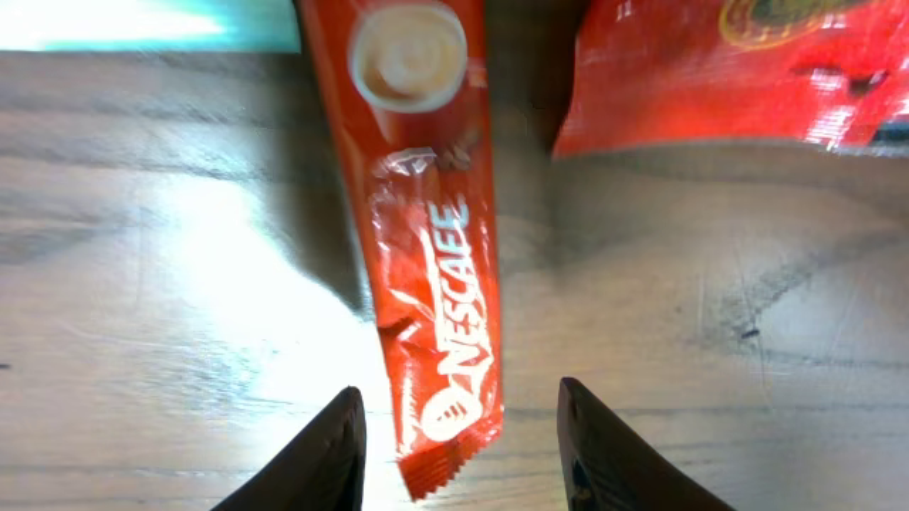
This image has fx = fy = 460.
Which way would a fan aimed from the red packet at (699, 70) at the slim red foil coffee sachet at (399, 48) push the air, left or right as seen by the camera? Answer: Left.
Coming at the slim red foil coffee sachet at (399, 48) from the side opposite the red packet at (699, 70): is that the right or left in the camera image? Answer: Left.
